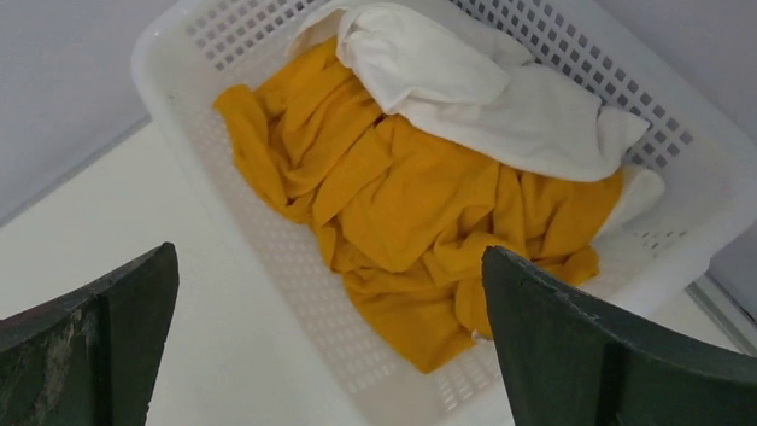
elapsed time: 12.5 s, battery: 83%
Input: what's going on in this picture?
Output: a gripper with two dark fingers is above a container with some crumpled fabric inside.
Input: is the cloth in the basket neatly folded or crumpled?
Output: it's crumpled.
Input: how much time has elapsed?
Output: 12.5 seconds have elapsed.
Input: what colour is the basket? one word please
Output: white
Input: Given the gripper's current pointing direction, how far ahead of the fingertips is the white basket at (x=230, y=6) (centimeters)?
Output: 28.1 centimetres
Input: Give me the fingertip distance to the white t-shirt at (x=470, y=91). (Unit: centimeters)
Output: 22.3 centimetres
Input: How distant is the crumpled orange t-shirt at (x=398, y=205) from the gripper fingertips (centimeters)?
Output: 20.0 centimetres
